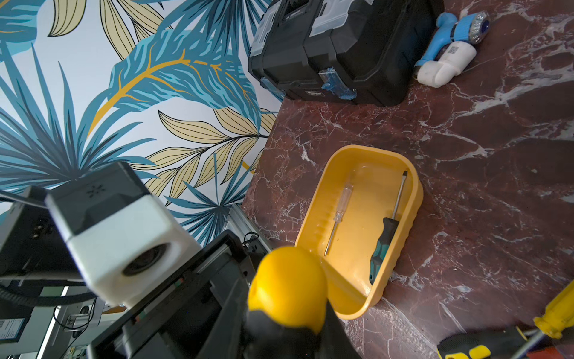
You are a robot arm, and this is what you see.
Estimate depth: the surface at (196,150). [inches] 26.7 inches
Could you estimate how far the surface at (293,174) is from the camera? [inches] 22.4 inches
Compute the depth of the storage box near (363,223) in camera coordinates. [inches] 14.5 inches
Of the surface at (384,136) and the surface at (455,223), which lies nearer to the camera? the surface at (455,223)
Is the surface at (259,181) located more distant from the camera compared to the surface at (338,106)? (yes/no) yes
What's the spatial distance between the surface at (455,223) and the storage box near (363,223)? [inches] 5.1 inches
